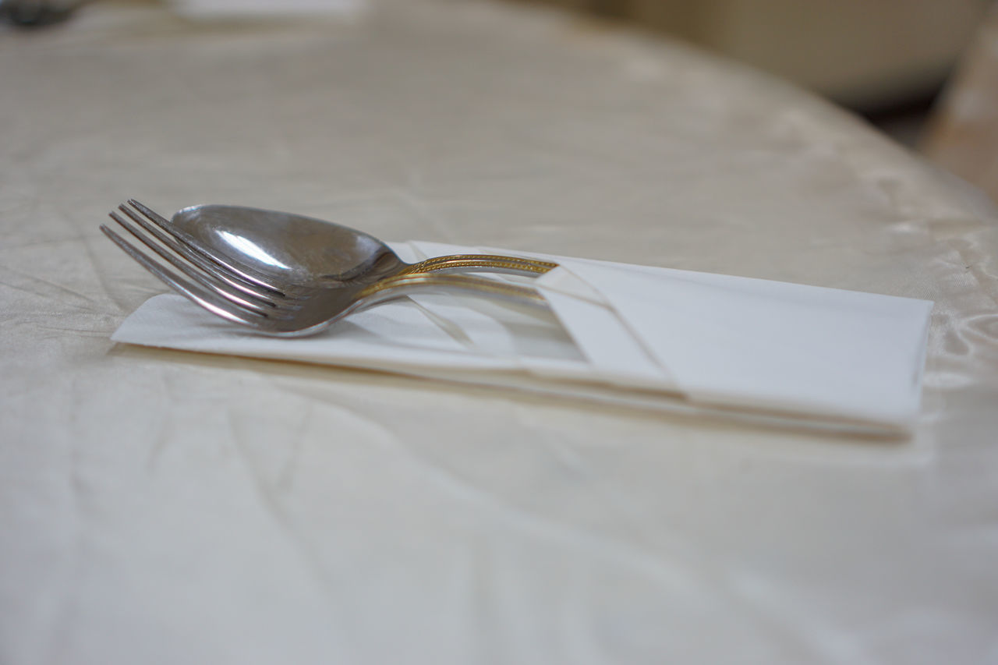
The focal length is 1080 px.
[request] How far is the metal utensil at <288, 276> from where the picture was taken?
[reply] 325 mm
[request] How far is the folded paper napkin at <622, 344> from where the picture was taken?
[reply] 279 mm
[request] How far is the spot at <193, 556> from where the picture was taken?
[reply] 244 mm
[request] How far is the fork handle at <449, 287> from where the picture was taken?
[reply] 291 mm
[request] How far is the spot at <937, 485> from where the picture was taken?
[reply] 255 mm
